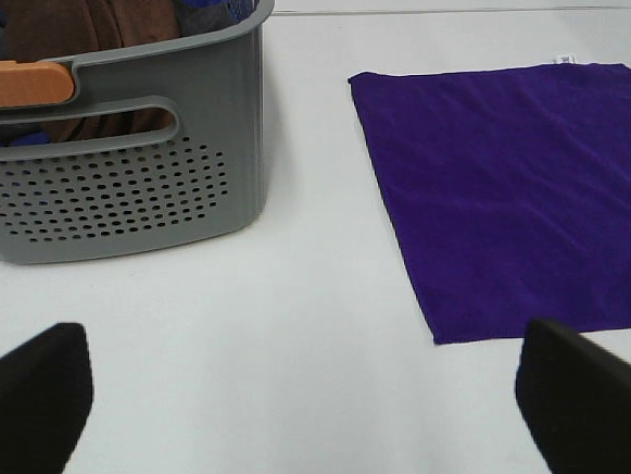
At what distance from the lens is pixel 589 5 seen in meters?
0.72

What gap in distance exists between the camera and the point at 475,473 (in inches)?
13.62

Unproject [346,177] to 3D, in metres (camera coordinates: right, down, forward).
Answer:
(0.030, -0.056, 0.505)

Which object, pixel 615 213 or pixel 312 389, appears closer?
pixel 312 389

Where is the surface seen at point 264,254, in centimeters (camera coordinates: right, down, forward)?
(-4.3, 1.5, 44.6)

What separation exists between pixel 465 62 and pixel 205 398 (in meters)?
0.48

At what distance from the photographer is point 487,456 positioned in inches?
13.89

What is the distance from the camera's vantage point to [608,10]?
0.71 m

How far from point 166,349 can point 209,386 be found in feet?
0.14

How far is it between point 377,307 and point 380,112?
23.7 cm

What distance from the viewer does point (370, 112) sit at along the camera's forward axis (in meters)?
0.56

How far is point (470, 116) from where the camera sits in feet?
1.85

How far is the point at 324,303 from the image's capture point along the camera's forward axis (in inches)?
16.45

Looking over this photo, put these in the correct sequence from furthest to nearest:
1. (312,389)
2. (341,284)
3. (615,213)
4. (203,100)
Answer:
(615,213), (341,284), (312,389), (203,100)

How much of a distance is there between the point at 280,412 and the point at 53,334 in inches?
10.92

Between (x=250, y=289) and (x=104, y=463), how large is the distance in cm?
15.3

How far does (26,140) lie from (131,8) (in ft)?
0.66

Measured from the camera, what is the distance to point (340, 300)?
42.0cm

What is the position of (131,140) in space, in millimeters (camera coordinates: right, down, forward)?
(-116, -61, 335)

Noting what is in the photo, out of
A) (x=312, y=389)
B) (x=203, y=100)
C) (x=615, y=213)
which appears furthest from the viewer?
(x=615, y=213)

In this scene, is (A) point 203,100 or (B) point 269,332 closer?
(A) point 203,100

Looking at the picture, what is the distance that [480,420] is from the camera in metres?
0.37

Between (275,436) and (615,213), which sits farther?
(615,213)
